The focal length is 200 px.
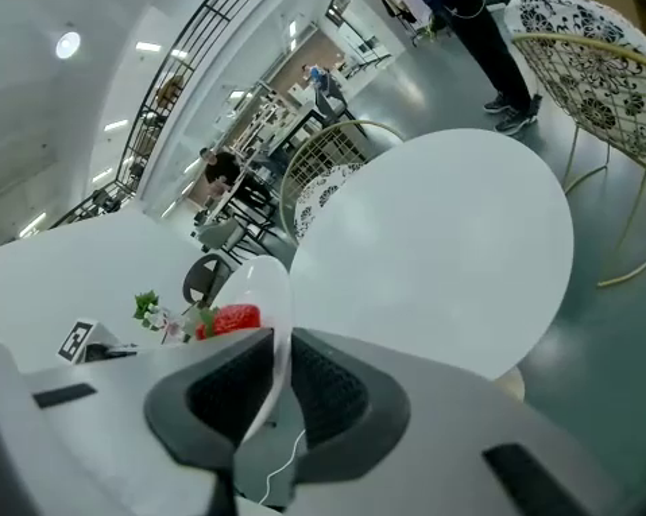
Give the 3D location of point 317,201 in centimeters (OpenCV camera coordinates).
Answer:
(-1.8, -22.8, 80.1)

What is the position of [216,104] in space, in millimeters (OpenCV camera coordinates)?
(-2374, -3575, 3507)

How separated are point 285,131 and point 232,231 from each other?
1146 millimetres

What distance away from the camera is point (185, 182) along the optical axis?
4253mm

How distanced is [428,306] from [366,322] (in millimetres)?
86

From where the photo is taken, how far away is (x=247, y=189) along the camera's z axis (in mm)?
2852

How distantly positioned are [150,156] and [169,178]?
2.423ft

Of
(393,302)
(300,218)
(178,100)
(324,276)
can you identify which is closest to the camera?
(393,302)

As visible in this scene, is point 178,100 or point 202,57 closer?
point 202,57

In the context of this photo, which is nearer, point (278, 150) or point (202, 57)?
point (278, 150)

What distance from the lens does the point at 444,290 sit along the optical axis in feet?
0.759

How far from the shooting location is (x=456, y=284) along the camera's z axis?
8.79 inches

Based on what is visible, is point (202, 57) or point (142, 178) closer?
point (202, 57)

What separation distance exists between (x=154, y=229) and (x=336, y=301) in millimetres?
3945

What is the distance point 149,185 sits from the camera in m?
3.889

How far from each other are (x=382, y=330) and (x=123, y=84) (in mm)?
5907

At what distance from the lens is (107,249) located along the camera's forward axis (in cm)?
194.7

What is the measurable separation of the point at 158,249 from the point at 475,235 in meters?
3.771

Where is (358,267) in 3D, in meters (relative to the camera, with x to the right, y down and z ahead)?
(0.059, 0.016, 0.350)

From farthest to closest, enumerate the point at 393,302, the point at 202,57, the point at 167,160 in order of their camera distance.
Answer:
the point at 167,160, the point at 202,57, the point at 393,302

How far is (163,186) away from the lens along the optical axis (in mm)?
4084

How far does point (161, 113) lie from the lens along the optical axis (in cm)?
313.4

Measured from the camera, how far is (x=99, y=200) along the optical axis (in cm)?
327.6
